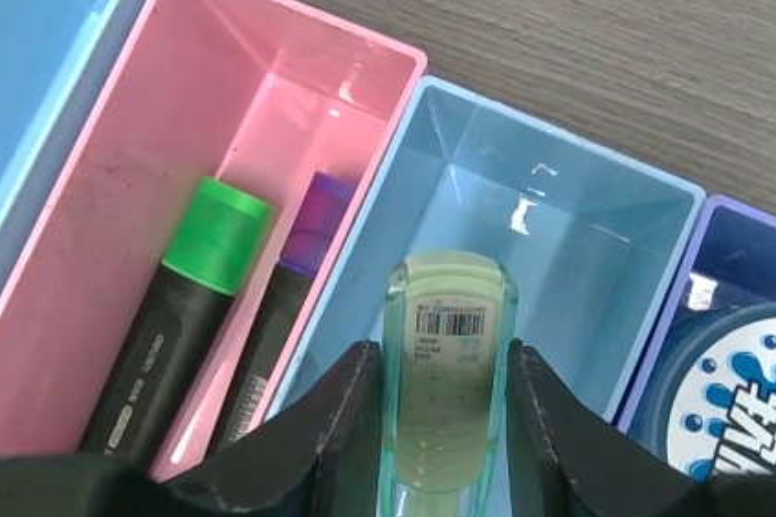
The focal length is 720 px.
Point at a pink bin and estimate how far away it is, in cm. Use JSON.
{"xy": [127, 187], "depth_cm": 20.2}
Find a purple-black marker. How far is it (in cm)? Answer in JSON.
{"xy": [288, 297], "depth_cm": 22.6}
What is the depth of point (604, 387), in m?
0.177
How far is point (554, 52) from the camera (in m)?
0.249
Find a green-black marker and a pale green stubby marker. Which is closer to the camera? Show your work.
Green-black marker: pixel (182, 307), depth ≈ 22.6 cm
Pale green stubby marker: pixel (448, 389), depth ≈ 13.7 cm
Depths: 13.7 < 22.6
Closer to the camera: pale green stubby marker
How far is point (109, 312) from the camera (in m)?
0.219
